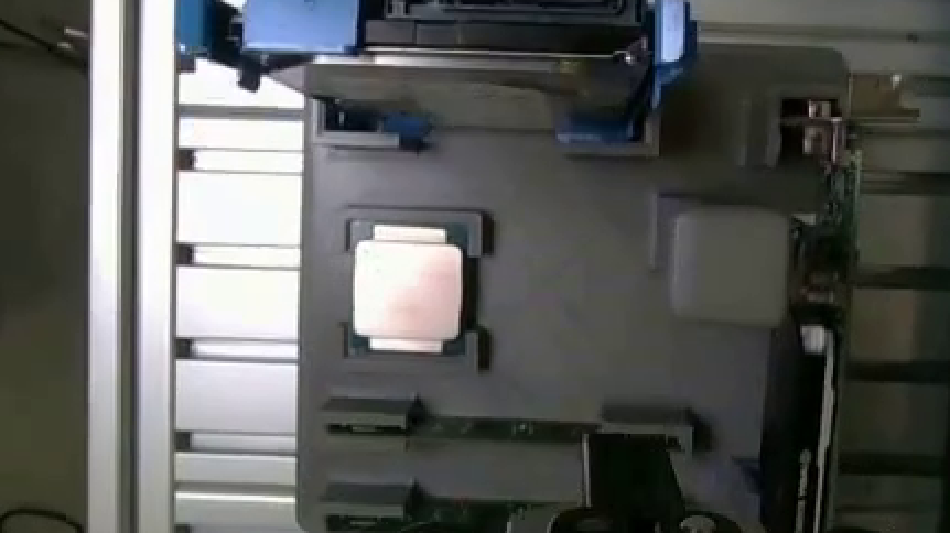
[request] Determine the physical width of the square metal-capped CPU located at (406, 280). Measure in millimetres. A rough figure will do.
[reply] 43
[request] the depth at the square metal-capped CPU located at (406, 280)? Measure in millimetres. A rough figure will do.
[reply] 339
